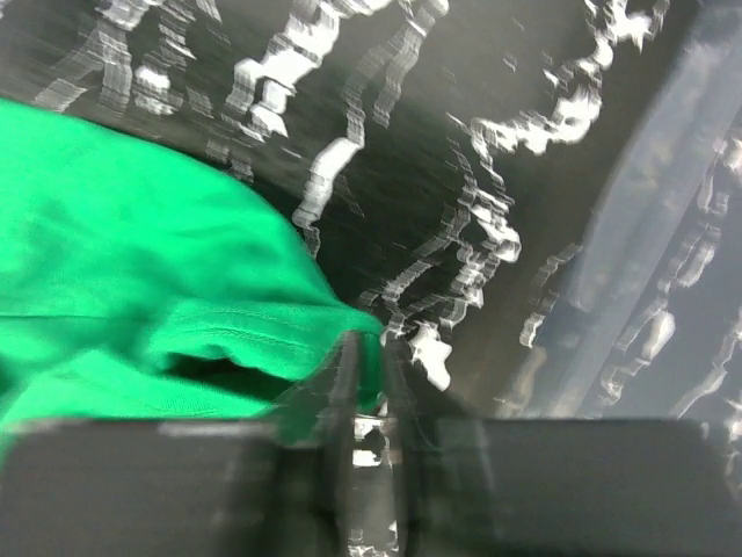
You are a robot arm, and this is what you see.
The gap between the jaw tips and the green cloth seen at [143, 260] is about 0.136m.
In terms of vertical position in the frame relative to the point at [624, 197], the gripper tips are further down.
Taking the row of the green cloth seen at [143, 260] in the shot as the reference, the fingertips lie below it.
